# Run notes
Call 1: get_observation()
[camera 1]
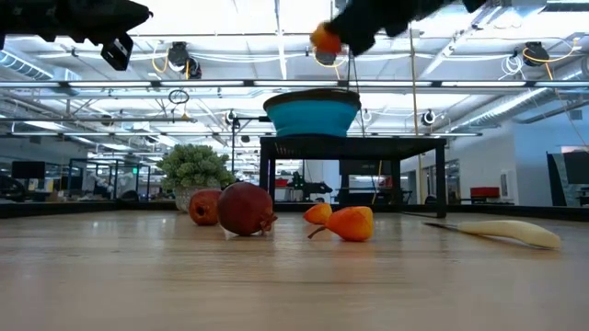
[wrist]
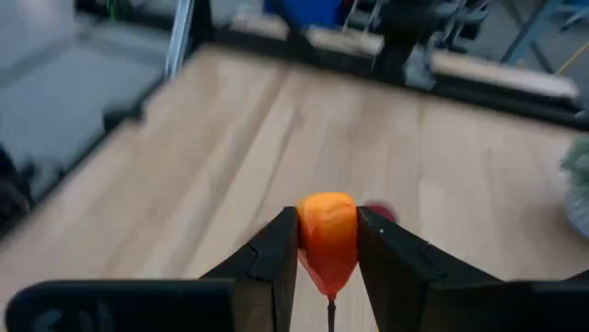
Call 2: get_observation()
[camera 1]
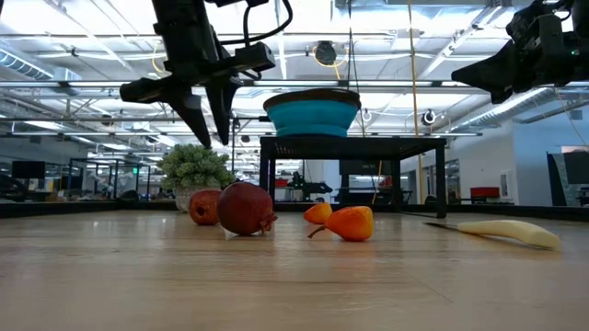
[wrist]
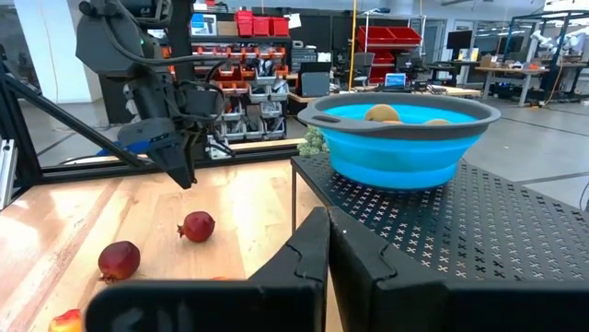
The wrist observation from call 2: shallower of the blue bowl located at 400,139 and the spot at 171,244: The blue bowl located at 400,139.
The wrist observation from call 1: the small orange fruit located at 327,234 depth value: 100 millimetres.
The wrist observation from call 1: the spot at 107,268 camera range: 290 millimetres.
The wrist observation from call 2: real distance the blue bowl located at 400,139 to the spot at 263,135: 2231 millimetres.
